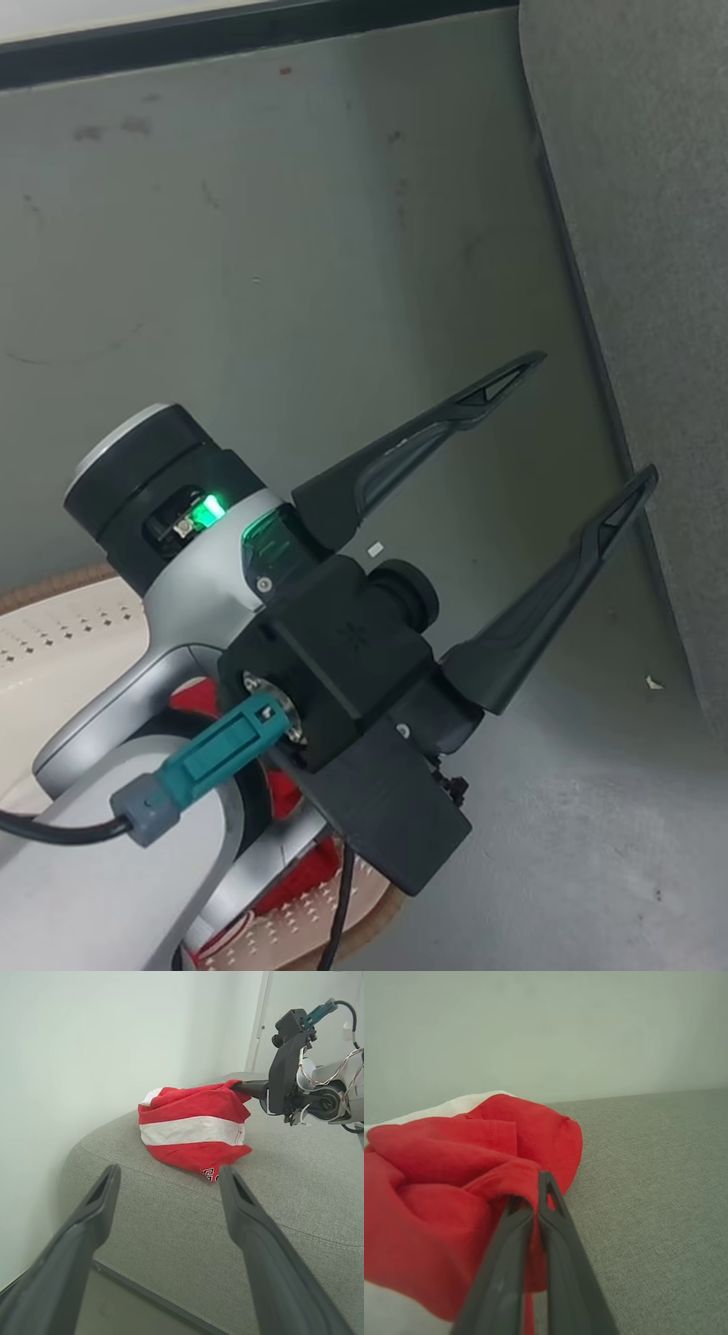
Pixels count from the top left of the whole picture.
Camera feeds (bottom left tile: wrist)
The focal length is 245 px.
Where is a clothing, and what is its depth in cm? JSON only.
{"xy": [193, 1123], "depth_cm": 34.7}
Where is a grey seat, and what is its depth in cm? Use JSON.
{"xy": [299, 1198], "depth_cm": 33.1}
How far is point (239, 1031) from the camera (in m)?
1.169
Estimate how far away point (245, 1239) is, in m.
0.092
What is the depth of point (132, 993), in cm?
50.9
